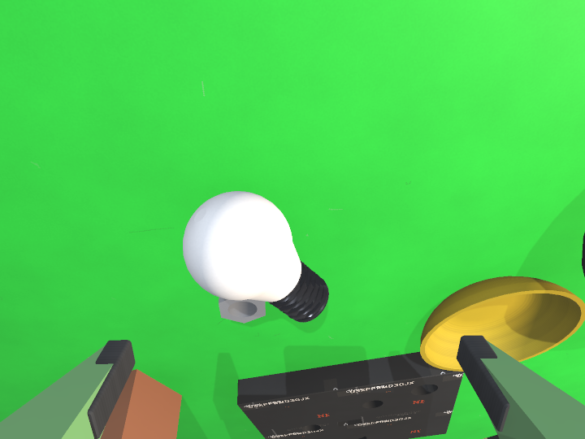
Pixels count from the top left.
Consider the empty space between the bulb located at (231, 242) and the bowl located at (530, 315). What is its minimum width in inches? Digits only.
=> 2.9
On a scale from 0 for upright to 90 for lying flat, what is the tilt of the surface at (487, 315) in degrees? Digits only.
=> 90
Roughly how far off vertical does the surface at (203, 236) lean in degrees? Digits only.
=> 25
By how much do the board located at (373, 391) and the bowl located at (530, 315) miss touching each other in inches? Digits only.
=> 0.7
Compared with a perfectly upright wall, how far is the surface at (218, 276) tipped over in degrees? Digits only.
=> 67
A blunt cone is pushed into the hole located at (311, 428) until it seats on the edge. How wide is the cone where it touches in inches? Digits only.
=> 0.7
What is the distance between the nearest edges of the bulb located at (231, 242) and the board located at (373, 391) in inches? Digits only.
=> 5.0
